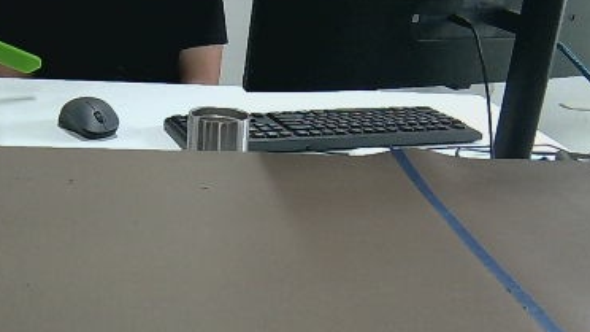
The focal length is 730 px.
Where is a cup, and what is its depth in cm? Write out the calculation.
Location: (219, 129)
Edge pixels: (187, 128), (248, 128)
Span in pixels = 248 − 187 = 61 px
Actual span ≈ 5.6 cm
Depth = focal length × actual span ÷ span in pixels = 730 × 5.6 ÷ 61 = 67.0 cm
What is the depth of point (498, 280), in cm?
44.9
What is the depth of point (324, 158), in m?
0.641
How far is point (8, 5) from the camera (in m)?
1.432
